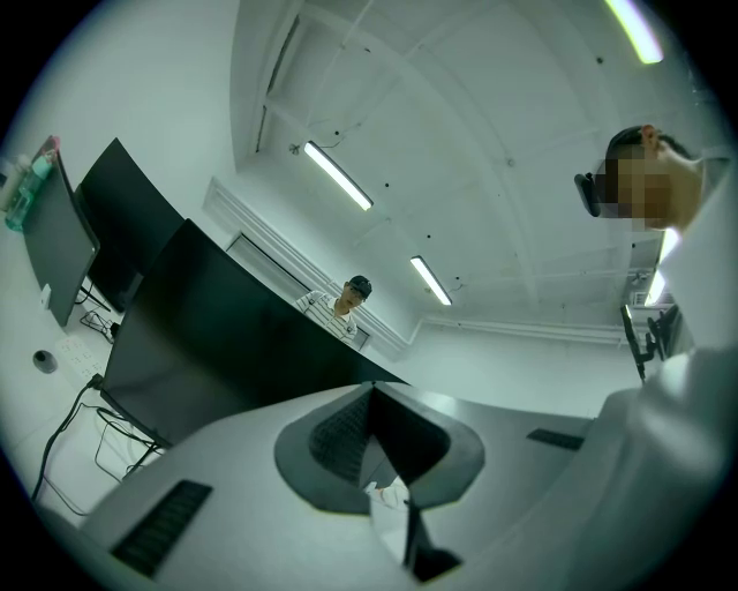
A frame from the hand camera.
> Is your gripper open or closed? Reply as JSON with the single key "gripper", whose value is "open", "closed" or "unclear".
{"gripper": "unclear"}
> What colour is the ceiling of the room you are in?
The ceiling is white.
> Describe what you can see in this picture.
A fisheye view from a desk shows dark monitors and cables on the left, a person in a striped top and dark cap behind them, another person with a blurred face on the right, and a white ceiling with long lights above.
> How much farther from the viewer is the spot at pixel (213, 230) than the spot at pixel (305, 322) in feet?
7.0 ft, approximately.
